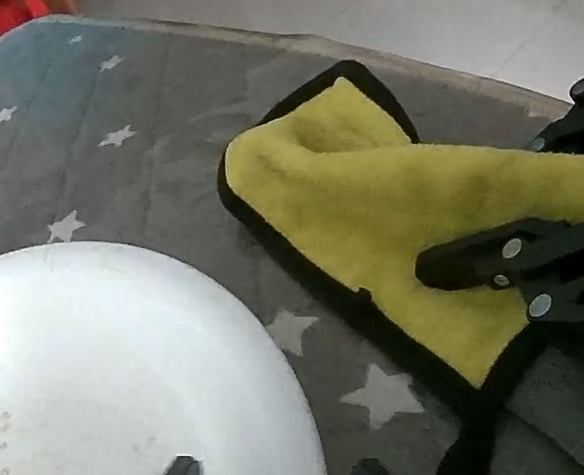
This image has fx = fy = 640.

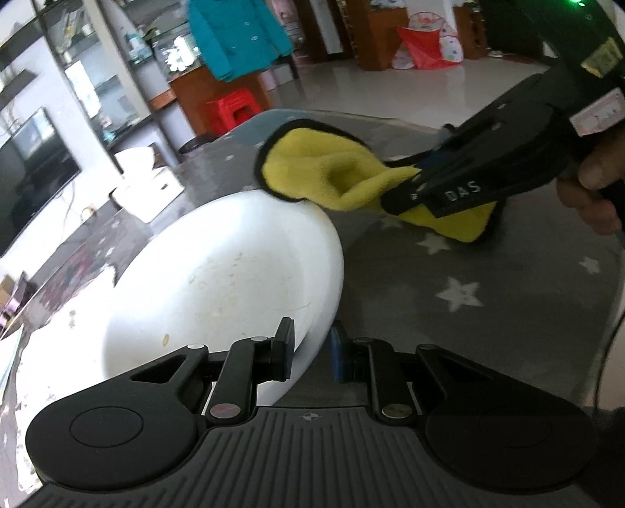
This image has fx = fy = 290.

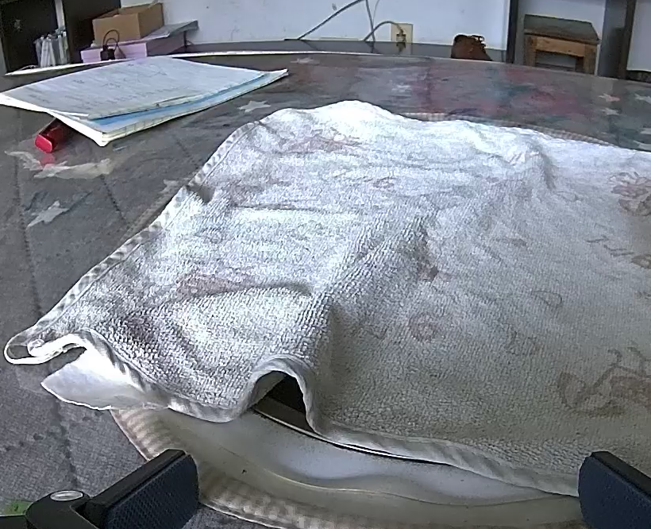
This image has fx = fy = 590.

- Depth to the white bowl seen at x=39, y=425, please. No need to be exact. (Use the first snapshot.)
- 21 cm
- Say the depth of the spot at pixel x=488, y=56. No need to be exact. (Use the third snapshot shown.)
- 191 cm
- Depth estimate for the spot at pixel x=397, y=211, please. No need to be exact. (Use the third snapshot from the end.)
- 21 cm
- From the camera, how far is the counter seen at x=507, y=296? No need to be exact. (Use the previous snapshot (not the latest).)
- 17 cm
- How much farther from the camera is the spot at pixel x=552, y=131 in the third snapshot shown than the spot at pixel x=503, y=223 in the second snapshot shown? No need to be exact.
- 17 cm
